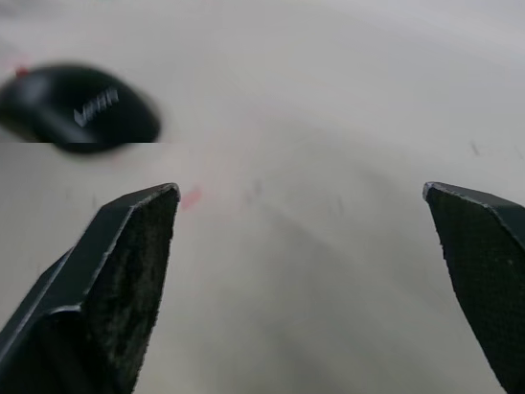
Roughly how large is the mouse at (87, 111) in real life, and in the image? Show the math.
Actual size ≈ 9.6 cm
Opposite edges: (0, 88), (159, 130)
Size in the image = √((159 - 0)² + (130 - 88)²) = 164 px
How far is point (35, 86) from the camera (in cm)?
20.7
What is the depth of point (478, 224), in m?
0.076
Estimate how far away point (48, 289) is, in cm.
5.8
